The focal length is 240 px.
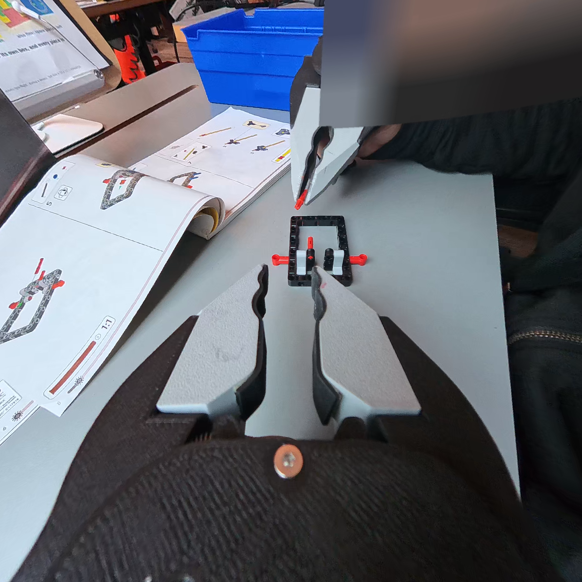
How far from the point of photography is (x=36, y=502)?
0.136m

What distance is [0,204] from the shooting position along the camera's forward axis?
0.252 meters

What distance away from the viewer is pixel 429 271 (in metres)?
0.220

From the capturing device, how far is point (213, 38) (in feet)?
1.287

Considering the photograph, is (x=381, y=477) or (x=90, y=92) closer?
(x=381, y=477)

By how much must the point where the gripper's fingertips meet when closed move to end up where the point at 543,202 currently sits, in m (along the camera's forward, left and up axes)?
(0.162, -0.326, 0.098)

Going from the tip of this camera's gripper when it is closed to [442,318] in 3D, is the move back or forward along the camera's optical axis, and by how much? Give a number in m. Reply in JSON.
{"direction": "forward", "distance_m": 0.041}

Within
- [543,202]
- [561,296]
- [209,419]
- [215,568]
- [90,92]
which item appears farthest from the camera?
[90,92]

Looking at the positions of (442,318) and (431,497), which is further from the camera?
(442,318)

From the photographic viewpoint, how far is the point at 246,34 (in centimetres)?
37.2

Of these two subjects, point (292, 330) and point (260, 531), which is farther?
point (292, 330)

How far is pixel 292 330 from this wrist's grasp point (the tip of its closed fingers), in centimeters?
6.1

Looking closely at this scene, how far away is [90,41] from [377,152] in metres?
0.469

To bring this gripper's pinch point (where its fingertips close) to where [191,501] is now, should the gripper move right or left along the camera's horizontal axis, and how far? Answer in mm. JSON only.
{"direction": "left", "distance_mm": 18}

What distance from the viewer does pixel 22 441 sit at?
154 mm

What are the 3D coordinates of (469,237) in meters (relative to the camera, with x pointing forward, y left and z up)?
(0.243, -0.178, 0.054)

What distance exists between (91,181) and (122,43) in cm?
211.0

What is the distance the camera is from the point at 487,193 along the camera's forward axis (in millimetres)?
282

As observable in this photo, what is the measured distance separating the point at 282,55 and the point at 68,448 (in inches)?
20.76

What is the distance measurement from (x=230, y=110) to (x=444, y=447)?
21.29 inches

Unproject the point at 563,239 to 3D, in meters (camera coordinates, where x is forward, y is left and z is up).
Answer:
(0.194, -0.216, 0.041)

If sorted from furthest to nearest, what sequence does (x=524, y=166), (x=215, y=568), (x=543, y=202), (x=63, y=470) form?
(x=543, y=202) → (x=524, y=166) → (x=63, y=470) → (x=215, y=568)

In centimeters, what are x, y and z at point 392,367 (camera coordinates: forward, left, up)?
(7.4, -3.1, -2.3)

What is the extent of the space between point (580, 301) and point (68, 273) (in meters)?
0.400

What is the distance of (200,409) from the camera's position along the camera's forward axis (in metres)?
0.063

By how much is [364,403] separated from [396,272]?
0.592ft

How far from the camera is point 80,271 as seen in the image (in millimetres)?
214
